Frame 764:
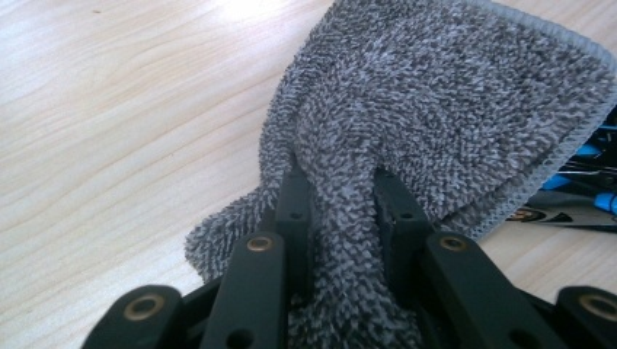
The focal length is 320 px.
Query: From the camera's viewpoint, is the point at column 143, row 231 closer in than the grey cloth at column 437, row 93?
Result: No.
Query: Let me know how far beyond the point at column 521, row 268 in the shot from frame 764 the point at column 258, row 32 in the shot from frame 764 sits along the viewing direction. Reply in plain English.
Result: Roughly 4.5 cm.
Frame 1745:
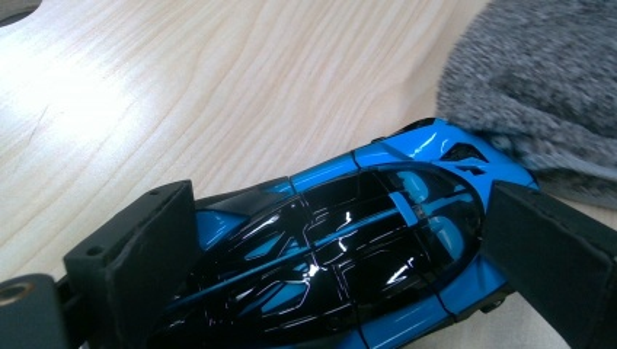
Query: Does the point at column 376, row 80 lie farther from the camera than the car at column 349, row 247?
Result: Yes.
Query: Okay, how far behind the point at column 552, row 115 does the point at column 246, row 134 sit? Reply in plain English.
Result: The point at column 246, row 134 is farther by 3.5 cm.
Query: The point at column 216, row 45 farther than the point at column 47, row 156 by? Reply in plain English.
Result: My estimate is 3.9 cm.
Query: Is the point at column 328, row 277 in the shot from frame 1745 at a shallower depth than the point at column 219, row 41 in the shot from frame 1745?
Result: Yes.
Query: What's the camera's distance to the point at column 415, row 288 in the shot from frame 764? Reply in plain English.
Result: About 6.9 cm.
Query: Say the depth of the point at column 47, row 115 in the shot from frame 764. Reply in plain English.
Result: Around 16.5 cm.
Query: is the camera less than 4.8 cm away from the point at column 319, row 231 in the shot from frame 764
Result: No.
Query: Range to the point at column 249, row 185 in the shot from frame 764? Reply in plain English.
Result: Close to 15.1 cm.
